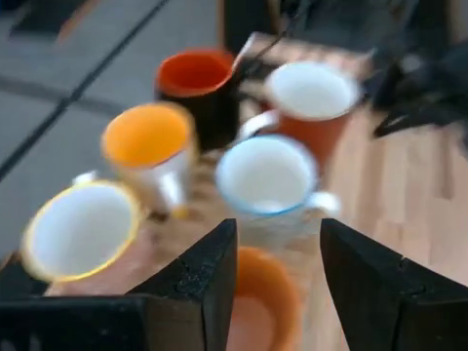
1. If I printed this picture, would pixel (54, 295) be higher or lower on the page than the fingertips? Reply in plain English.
Pixel (54, 295) is lower in the picture.
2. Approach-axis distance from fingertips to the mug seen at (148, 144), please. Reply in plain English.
0.237 meters more.
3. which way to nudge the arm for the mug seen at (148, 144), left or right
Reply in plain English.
Left, I think.
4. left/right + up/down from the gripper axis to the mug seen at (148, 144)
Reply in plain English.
Move the gripper 0.122 meters to the left and 0.027 meters down.
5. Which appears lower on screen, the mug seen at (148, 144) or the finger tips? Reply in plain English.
The finger tips are lower in the picture.
